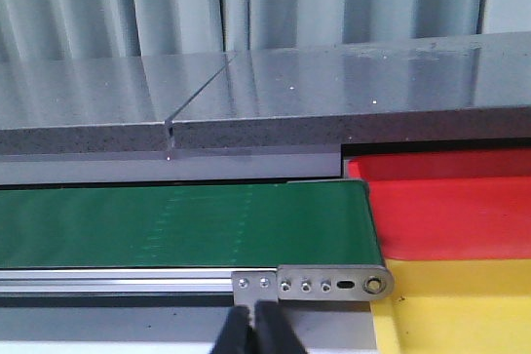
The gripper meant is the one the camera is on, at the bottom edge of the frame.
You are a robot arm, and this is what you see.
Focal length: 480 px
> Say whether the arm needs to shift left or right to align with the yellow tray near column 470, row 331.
right
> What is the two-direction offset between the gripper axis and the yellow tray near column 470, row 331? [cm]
right: 16.2; down: 14.3
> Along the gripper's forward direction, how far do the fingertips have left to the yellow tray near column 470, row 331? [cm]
21.4
